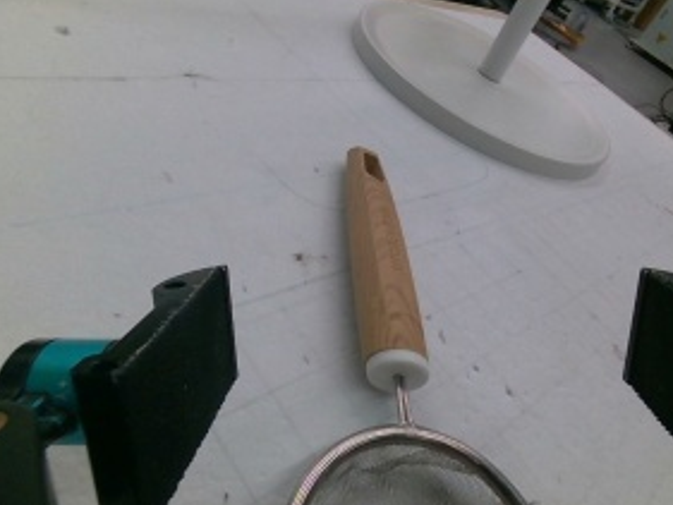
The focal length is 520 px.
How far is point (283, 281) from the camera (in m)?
0.179
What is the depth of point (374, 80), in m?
0.325
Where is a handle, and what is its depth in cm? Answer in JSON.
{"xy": [393, 343], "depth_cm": 15.4}
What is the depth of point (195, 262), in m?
0.169
